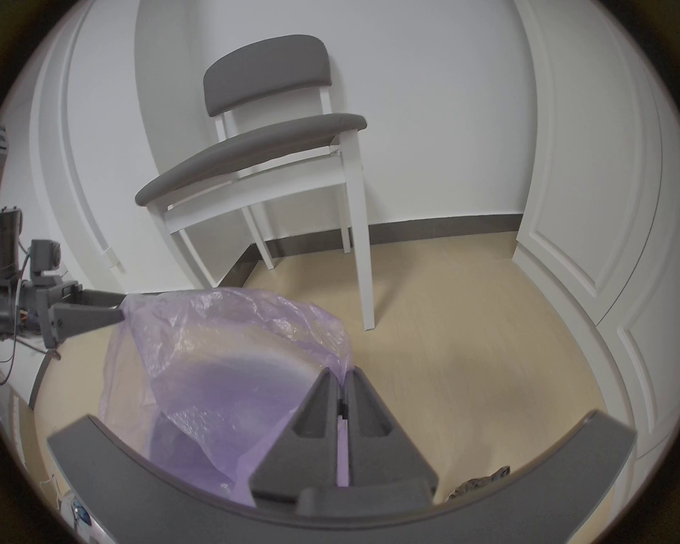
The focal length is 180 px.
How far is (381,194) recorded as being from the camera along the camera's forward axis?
0.641 m

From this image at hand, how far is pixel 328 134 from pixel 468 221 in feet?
2.468

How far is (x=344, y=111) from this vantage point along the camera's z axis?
462mm

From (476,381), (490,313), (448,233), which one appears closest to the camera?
(476,381)

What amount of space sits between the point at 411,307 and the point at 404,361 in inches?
6.30

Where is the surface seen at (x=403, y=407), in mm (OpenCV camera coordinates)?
(122, 259, 294)

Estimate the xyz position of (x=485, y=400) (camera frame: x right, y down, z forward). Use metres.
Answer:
(0.289, 0.254, 0.255)

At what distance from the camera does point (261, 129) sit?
17.6 cm

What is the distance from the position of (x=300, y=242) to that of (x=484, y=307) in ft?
2.295

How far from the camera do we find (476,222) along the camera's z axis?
26.59 inches

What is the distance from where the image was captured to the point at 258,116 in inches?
18.40

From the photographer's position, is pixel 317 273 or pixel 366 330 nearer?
pixel 366 330

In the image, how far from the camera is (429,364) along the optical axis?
0.349 m

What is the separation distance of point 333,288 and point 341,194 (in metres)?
0.316

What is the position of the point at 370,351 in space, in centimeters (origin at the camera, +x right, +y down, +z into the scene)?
(7.1, 18.4, 40.4)

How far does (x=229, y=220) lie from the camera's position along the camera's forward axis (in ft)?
2.085

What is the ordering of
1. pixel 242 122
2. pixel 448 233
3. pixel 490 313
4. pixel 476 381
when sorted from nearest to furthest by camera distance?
pixel 476 381 < pixel 490 313 < pixel 242 122 < pixel 448 233

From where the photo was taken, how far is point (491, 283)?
1.580ft

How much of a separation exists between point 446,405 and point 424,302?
0.275 metres

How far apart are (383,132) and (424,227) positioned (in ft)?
1.298

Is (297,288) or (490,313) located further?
(297,288)

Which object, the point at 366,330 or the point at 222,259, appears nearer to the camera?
the point at 366,330

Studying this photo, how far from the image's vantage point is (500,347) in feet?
1.075
